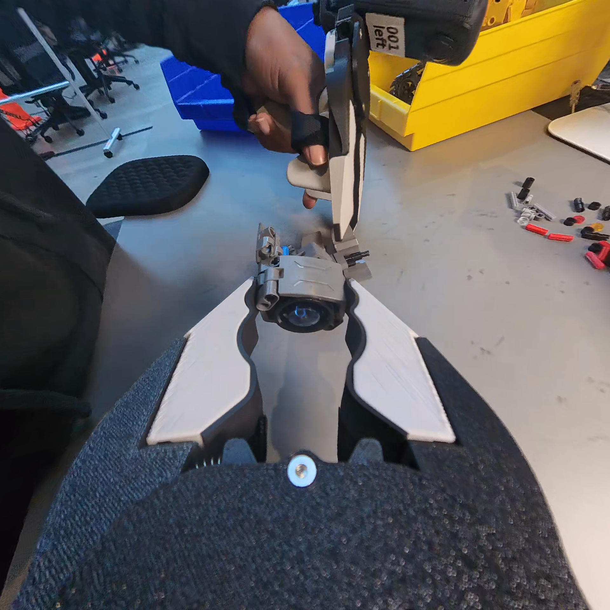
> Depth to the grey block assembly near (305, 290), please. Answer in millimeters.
Approximately 118 mm.
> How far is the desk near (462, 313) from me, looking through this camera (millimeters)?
Approximately 201 mm.
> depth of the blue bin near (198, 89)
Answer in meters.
Approximately 0.474 m.
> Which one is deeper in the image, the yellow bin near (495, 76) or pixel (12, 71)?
Pixel (12, 71).
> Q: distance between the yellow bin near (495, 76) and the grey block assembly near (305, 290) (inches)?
Approximately 14.5 in.
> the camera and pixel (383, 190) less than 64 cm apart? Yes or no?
Yes.
